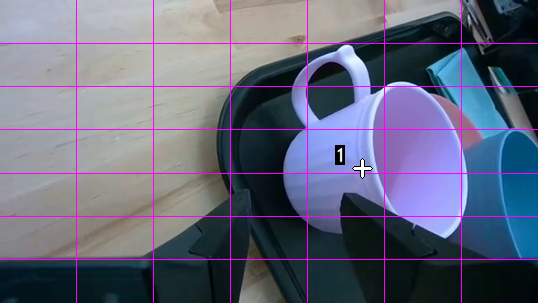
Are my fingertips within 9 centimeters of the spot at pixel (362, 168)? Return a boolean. True
